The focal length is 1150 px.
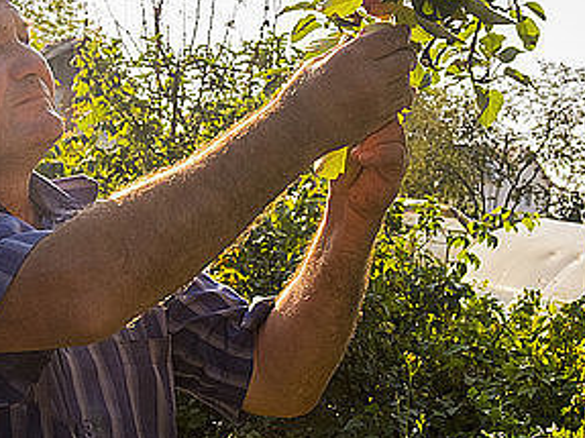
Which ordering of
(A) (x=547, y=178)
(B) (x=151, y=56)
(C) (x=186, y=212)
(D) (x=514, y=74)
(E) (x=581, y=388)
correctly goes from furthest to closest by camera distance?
(A) (x=547, y=178) > (B) (x=151, y=56) > (E) (x=581, y=388) > (D) (x=514, y=74) > (C) (x=186, y=212)

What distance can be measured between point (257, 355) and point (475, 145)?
27.8 meters

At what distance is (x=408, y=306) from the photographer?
4.51 metres

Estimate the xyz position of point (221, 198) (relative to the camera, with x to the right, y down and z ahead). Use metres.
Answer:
(-0.08, -0.02, 1.24)

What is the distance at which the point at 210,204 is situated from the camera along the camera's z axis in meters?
1.24

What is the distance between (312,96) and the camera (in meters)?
1.27

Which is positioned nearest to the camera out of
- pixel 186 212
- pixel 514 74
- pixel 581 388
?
pixel 186 212

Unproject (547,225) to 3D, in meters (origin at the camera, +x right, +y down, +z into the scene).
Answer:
(3.29, 0.07, 14.92)

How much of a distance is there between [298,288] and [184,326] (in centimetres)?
21

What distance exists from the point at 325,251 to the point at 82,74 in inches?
134

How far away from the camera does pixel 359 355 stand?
4309 millimetres

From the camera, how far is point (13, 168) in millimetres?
1754

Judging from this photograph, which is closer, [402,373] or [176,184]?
[176,184]

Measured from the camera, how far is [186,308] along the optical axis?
1.96 metres

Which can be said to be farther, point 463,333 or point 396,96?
point 463,333

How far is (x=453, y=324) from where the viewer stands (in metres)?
4.60

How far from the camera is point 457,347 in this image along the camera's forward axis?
4286mm

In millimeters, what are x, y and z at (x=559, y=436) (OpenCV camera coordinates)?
(705, 575, 3088)

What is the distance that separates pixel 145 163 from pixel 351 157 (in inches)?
127

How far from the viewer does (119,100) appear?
487 centimetres

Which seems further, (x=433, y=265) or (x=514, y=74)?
(x=433, y=265)

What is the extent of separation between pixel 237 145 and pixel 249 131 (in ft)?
0.07

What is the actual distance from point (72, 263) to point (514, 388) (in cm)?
325
